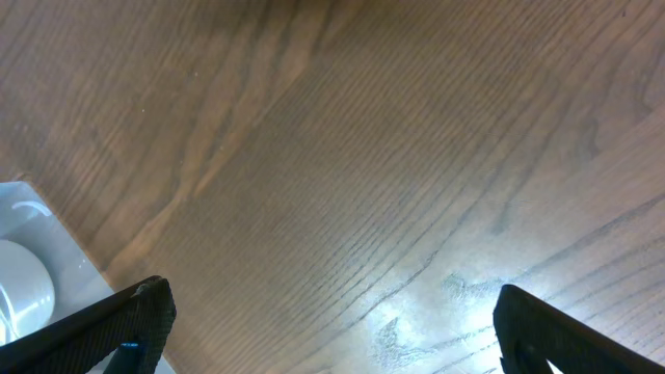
Input: Depth estimate for the spot at pixel 661,263, please. A rough figure will do.
Output: 9 inches.
Input: Need depth of the spot at pixel 484,64 from the camera. A rough figure will do.
Output: 9 inches.
Input: Is the spot at pixel 24,271 located more distant from the camera compared to the spot at pixel 563,184?
Output: Yes.
Input: How far from the camera would you say the spot at pixel 605,251 is? A rough figure will do.
Output: 9 inches.
Input: dist the spot at pixel 605,251 to the spot at pixel 645,257? A rough figure will do.
Output: 1 inch.
Input: Distance of the spot at pixel 484,64 relative to the spot at pixel 563,184? A rough figure will do.
Output: 4 inches.
